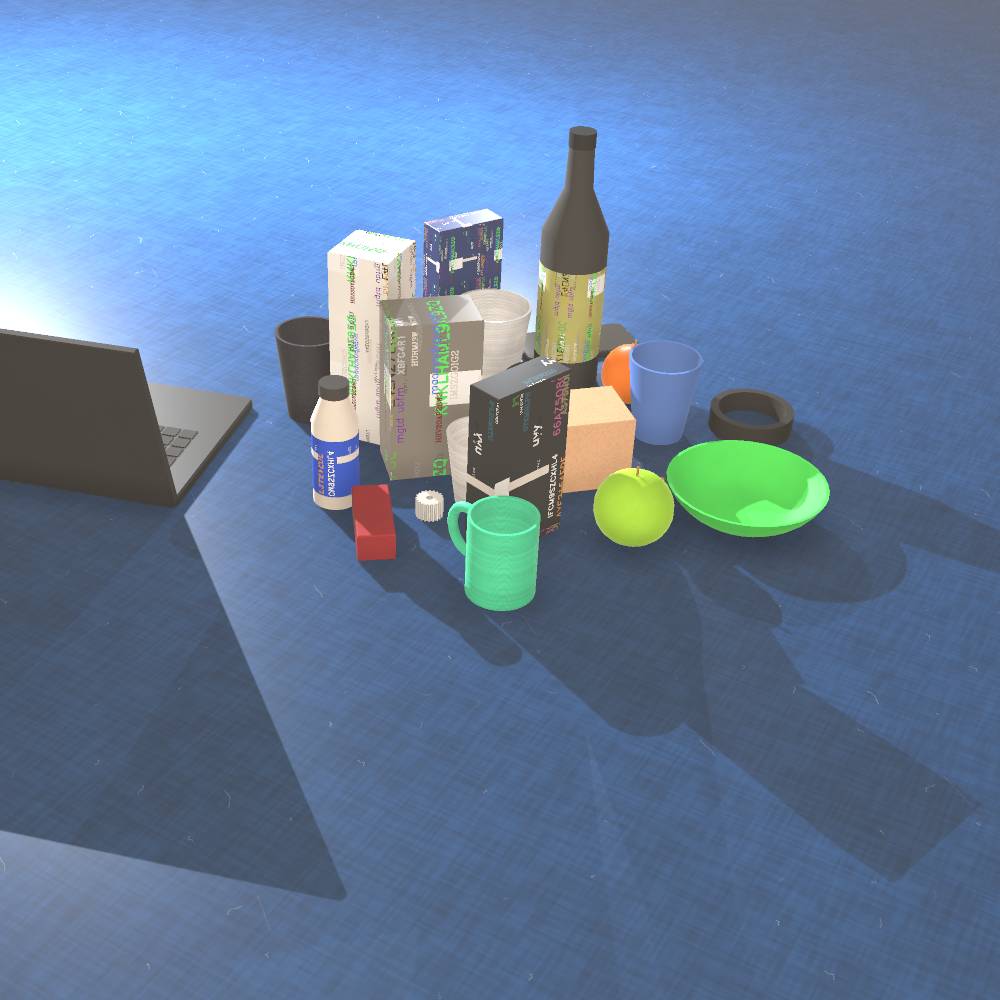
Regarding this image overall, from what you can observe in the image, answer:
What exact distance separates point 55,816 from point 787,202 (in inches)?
60.84

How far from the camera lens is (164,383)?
1.658 meters

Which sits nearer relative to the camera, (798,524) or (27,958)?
(27,958)

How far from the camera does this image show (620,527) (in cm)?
138.4

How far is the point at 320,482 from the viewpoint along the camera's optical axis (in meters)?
1.440

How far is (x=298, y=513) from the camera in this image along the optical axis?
1.445 metres

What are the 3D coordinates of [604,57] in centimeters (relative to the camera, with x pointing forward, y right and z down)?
(284.2, 20.6, -87.4)

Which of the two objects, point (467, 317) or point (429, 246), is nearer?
point (467, 317)

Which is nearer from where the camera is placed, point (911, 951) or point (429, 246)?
point (911, 951)

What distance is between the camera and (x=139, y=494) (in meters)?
1.438

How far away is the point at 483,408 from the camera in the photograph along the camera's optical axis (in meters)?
1.310

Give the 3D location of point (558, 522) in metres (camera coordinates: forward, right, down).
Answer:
(1.437, 0.058, 0.022)

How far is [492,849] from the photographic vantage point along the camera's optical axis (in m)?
1.078

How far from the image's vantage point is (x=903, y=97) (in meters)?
2.706

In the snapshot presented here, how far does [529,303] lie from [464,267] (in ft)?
0.292

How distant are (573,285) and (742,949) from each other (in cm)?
81.7

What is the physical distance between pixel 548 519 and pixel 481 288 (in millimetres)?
389
